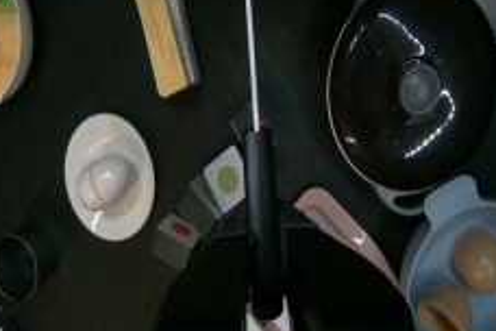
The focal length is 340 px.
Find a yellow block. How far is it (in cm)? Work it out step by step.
Location: (166, 55)
Edge pixels: (147, 39), (174, 32)
Size in the image = √((174 - 147)² + (39 - 32)²) = 28 px
Physical size ≈ 2.5 cm
Depth = focal length · physical size / size in the image = 340 · 2.5 / 28 = 30.4 cm
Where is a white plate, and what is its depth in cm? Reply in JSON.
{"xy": [101, 136], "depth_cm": 35.1}
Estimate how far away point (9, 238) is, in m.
0.36
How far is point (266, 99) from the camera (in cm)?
32.2
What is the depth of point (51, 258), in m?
0.38
